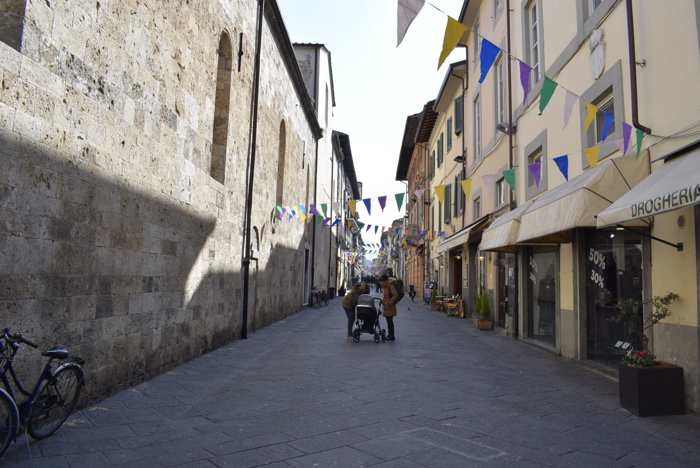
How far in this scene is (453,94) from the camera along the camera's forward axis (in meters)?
19.0

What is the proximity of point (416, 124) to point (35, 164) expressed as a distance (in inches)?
1001

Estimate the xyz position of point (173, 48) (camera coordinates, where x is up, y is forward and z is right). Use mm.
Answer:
(2454, 6551, -2345)

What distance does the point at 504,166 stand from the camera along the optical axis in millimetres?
11891

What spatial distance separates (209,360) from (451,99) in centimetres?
1506

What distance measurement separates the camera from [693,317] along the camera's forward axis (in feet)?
16.1

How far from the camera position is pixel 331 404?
16.7 ft

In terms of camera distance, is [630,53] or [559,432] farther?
[630,53]

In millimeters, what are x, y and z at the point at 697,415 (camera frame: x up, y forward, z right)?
(-1762, 4793, 3365)

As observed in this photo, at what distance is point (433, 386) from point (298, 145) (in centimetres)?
1303

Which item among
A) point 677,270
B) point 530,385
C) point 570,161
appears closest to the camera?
point 677,270

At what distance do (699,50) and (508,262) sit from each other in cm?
745

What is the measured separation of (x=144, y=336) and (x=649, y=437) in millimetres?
5379

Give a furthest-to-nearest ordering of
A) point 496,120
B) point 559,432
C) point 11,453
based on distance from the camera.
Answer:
point 496,120 → point 559,432 → point 11,453

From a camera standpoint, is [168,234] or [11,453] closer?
[11,453]

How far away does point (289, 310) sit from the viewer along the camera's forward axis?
16391mm

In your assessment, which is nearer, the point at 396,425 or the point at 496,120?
the point at 396,425

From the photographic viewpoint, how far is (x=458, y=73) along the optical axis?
56.3 ft

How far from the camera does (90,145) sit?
473 centimetres

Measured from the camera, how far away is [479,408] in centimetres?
502

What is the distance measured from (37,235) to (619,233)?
6.75 m

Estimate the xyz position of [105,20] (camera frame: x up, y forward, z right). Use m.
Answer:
(2.12, 4.91, -2.43)

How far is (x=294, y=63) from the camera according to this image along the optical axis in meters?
15.4
